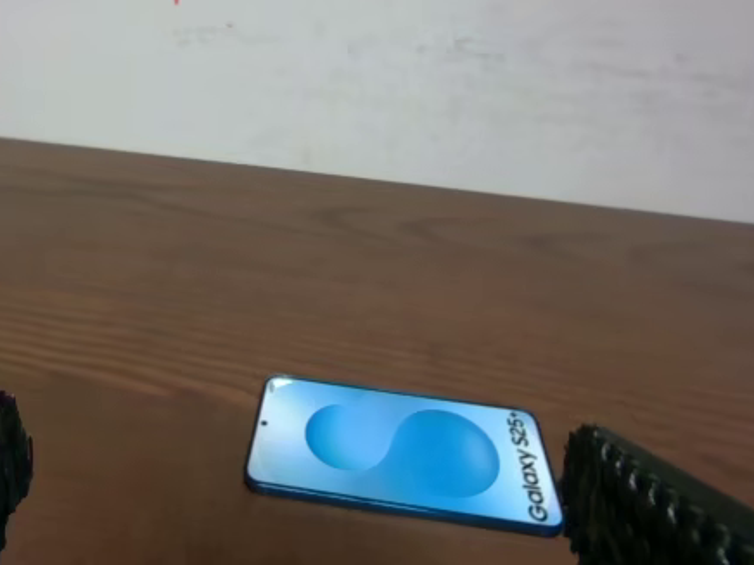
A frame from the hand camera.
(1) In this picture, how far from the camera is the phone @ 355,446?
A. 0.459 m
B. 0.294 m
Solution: B
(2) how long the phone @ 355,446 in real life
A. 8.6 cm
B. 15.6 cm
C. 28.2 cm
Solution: B
